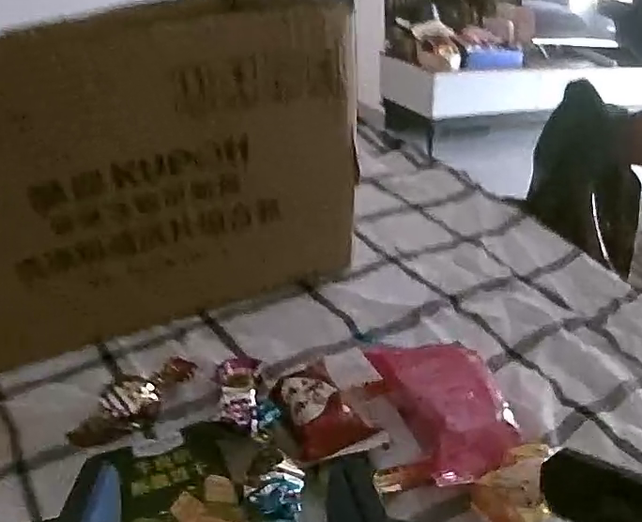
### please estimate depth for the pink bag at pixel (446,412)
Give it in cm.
21.2

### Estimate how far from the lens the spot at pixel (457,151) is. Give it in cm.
249.0

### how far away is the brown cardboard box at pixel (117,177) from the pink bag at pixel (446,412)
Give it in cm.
16.7

